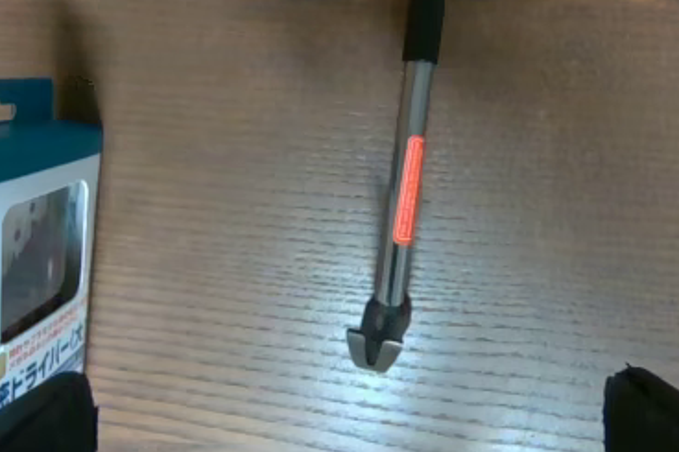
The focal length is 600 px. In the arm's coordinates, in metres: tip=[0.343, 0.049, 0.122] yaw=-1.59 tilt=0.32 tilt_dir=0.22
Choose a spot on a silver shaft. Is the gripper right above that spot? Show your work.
Silver shaft: pixel (393, 266)
Where the gripper would land: (388, 244)
Gap right in the picture ≈ 0.002 m
Gap up in the picture ≈ -0.007 m
Picture right, in the arm's axes = (cos(yaw), sin(yaw)) = (cos(-1.59), sin(-1.59)) = (-0.019, -1.000)
Picture up, in the arm's axes = (-sin(yaw), cos(yaw)) = (1.000, -0.019)
Move = gap right × picture right + gap up × picture up = 0.002 × (-0.019, -1.000) + (-0.007) × (1.000, -0.019) = (-0.007, -0.002) m
Target = tip + move = (0.343, 0.049) + (-0.007, -0.002) = (0.336, 0.047) m
Distance to move = √((-0.007)² + (-0.002)²) = 0.007 m
Lined up (within 0.02 m)? 0.007 < 0.02, so yes
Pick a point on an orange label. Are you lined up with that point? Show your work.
Orange label: pixel (414, 152)
Where the gripper would land: (388, 244)
Gap right in the picture ≈ 0.007 m
Gap up in the picture ≈ 0.030 m
Picture right, in the arm's axes = (cos(yaw), sin(yaw)) = (cos(-1.59), sin(-1.59)) = (-0.019, -1.000)
Picture up, in the arm's axes = (-sin(yaw), cos(yaw)) = (1.000, -0.019)
Move = gap right × picture right + gap up × picture up = 0.007 × (-0.019, -1.000) + 0.030 × (1.000, -0.019) = (0.030, -0.008) m
Target = tip + move = (0.343, 0.049) + (0.030, -0.008) = (0.373, 0.041) m
Distance to move = √(0.030² + (-0.008)²) = 0.031 m
Lined up (within 0.02 m)? 0.031 ≥ 0.02, so no
